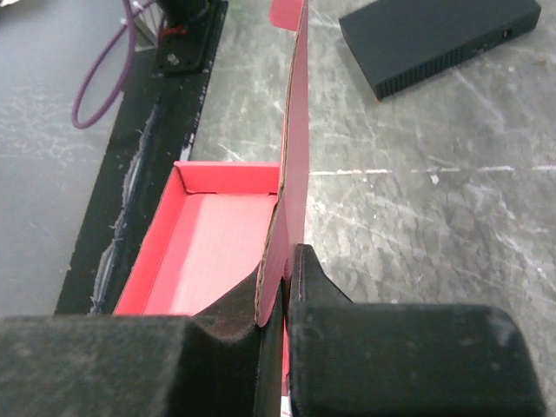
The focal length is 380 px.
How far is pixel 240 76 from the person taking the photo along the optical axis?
0.442m

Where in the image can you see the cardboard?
[294, 174]

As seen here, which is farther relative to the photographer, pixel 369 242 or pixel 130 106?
pixel 130 106

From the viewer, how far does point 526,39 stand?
331mm

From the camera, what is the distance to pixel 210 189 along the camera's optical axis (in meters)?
0.246

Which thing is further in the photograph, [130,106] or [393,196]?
[130,106]

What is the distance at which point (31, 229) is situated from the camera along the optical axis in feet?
1.525

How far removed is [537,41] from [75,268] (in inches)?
20.19

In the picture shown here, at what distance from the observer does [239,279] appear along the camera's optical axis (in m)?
0.205

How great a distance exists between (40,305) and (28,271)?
49mm

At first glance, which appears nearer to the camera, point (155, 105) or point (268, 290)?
point (268, 290)

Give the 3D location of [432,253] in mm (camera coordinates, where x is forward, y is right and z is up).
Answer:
(296, 125, -36)

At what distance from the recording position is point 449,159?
318 mm

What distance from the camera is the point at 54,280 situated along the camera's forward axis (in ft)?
1.390

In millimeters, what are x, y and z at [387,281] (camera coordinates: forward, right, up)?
(301, 89, -60)

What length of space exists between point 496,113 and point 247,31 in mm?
305

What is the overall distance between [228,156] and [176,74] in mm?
147

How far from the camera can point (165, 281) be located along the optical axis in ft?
0.674
